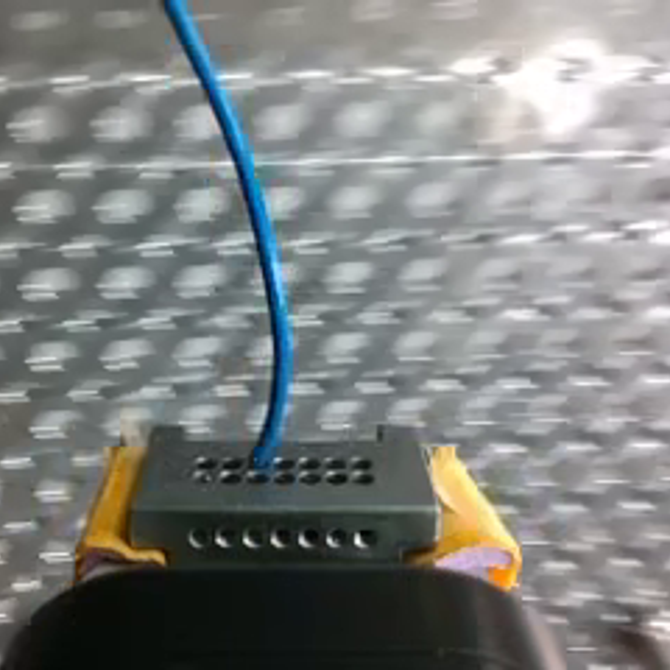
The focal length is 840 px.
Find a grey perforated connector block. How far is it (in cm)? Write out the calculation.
Position in the image: (341, 506)
Opposite edges: (135, 495), (434, 495)
Apparent size = 434 - 135 = 299 px
Real size ~ 3.9 cm
Distance = focal length * real size / apparent size = 840 * 3.9 / 299 = 11.0 cm
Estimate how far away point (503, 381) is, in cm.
23.6
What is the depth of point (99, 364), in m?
0.229
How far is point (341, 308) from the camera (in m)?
0.227
